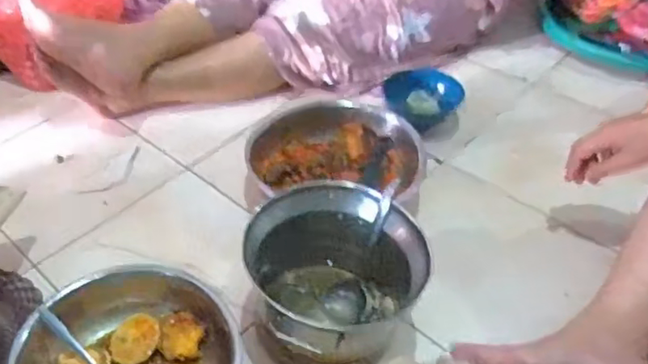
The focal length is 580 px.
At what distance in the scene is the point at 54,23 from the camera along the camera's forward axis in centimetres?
87.5

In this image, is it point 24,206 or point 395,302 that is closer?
point 395,302

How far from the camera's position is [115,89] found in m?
0.94

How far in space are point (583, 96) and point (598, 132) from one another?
0.40m

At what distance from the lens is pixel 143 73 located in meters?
0.98

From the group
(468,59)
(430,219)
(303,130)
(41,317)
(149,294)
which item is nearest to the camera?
(41,317)

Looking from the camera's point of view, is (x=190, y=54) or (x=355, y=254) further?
(x=190, y=54)

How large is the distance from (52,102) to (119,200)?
28.0 cm

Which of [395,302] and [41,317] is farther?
[395,302]

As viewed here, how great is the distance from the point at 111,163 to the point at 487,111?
2.153 ft

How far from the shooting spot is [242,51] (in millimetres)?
1050

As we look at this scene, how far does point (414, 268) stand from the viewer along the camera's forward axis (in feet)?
2.23

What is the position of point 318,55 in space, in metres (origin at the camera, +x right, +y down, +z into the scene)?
(-0.017, -0.224, 1.073)

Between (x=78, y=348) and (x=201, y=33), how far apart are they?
589mm

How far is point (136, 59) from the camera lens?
94.3cm

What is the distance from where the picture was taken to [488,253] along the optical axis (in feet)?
2.88

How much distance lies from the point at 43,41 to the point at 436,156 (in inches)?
26.55

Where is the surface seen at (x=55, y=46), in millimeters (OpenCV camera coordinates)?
(-432, -220, 888)

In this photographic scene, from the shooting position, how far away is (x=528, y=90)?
117.4cm

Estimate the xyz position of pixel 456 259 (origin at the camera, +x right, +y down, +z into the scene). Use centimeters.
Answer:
(18.2, 11.3, 87.2)

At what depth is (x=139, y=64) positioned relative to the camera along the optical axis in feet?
3.13

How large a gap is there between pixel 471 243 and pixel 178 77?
56.9 cm

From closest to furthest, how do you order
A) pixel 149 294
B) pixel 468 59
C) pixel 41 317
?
pixel 41 317, pixel 149 294, pixel 468 59
